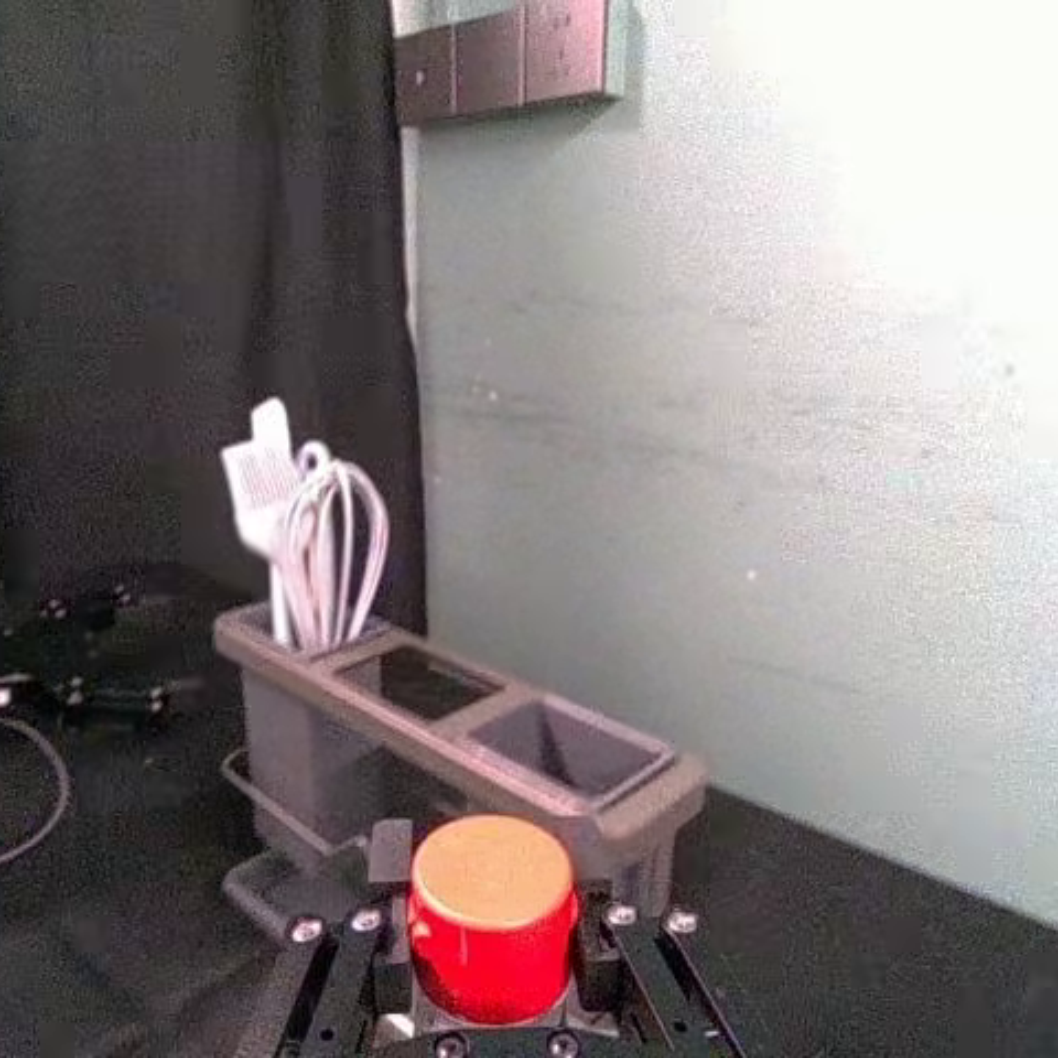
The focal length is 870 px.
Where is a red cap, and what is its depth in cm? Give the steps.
Pixel: (492, 924)
Endpoints: (408, 920), (576, 920)
Apparent size = 576 − 408 = 168 px
Physical size ≈ 2.5 cm
Distance = focal length × physical size ÷ apparent size = 870 × 2.5 ÷ 168 = 12.9 cm
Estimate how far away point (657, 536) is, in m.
0.890
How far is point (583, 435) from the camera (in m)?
0.922
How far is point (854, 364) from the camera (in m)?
0.724
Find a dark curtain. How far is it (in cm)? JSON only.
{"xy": [142, 287], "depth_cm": 88.7}
